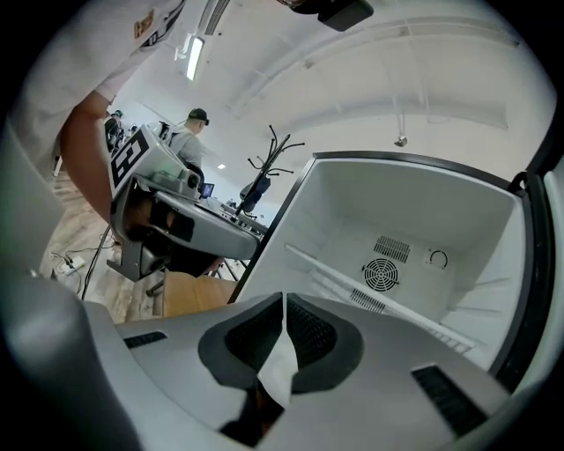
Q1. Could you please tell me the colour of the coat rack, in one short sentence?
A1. The coat rack is black.

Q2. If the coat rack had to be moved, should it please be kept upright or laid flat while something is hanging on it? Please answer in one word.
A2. Upright

Q3. Compute the depth of pixel <330, 174> in camera coordinates. Use cm.
A3. It's roughly 29.6 cm from the lens.

Q4. Give an estimate of the distance between the coat rack seen at <265, 168> and pixel <224, 153>. Use cm.
A4. Approximately 489.6 cm.

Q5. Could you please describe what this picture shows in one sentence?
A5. A gripper is held in front of an open, empty white compartment with a round vent, in a bright room with a coat rack and a person wearing a cap in the background.

